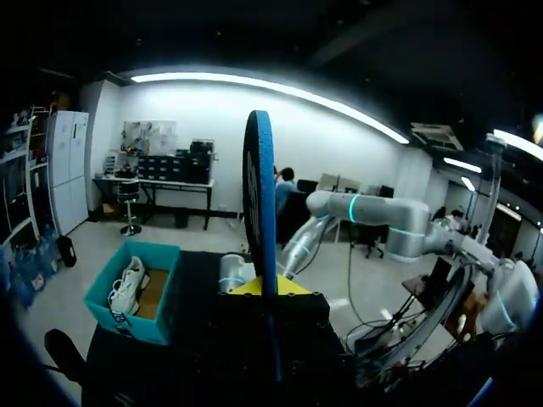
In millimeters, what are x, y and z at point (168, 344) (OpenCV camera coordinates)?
(-331, 438, 374)

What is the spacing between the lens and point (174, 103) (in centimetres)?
238.0

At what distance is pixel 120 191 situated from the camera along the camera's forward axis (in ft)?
5.694

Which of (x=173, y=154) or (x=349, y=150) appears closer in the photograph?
(x=173, y=154)

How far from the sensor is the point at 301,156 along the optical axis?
126.66 inches

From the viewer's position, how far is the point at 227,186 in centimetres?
307.5

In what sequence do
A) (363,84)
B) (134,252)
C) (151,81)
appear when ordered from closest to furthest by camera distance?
1. (134,252)
2. (151,81)
3. (363,84)

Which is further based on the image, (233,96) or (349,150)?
(349,150)

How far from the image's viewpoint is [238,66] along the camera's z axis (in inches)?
85.89

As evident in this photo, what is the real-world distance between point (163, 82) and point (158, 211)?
246.4 cm

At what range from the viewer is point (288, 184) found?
2302 millimetres

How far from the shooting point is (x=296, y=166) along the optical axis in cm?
326.1

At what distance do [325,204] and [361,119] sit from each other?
3.276 metres

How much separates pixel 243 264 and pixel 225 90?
3.002 m

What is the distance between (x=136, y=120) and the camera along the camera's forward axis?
227.1 cm

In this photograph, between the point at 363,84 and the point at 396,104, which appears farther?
the point at 396,104

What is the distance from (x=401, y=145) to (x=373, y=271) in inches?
141.70

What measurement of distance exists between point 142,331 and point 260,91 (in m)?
3.359

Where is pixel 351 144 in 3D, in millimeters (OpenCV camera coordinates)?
(1697, -1354, 3376)

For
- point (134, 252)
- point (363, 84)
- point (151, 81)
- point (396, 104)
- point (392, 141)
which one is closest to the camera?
point (134, 252)

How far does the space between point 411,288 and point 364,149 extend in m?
3.411

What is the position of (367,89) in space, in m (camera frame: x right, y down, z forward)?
(1.958, -2.426, 2.674)

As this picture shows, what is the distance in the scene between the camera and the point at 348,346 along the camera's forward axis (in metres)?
0.830
